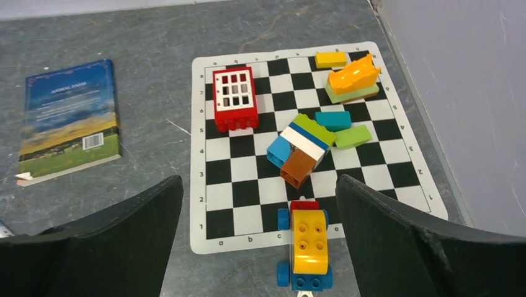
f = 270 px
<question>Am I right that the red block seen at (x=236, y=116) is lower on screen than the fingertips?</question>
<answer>no</answer>
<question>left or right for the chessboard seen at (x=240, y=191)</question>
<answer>left</answer>
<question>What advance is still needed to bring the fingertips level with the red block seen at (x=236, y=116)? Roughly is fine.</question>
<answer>around 20 cm</answer>
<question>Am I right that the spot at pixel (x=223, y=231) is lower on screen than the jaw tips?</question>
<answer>yes</answer>
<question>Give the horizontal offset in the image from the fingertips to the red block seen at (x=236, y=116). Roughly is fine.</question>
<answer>3 cm to the left</answer>
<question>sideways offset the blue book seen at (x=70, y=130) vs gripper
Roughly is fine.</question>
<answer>30 cm to the left</answer>
